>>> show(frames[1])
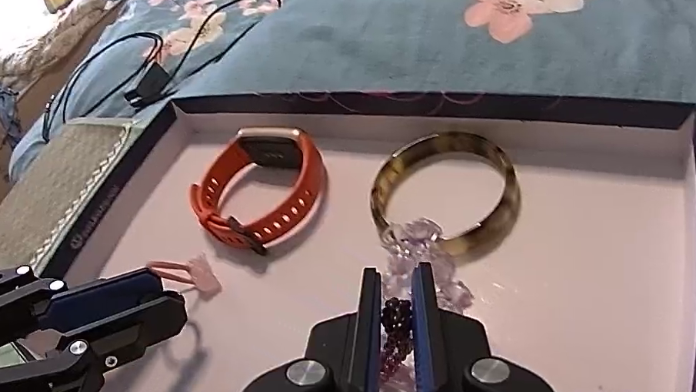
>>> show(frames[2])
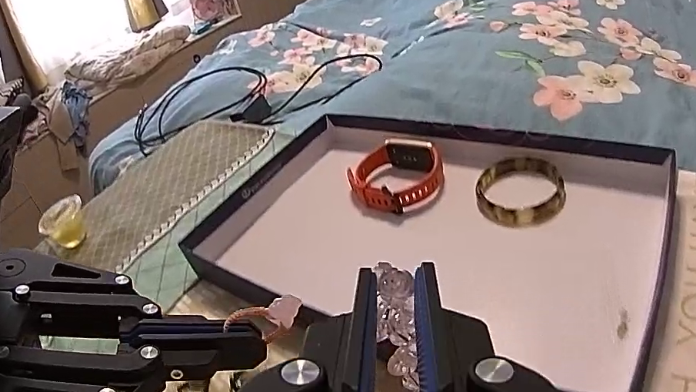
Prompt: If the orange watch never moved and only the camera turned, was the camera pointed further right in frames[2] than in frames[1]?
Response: no

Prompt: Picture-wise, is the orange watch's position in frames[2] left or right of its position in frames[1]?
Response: right

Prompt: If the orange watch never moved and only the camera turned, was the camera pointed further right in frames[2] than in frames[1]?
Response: no

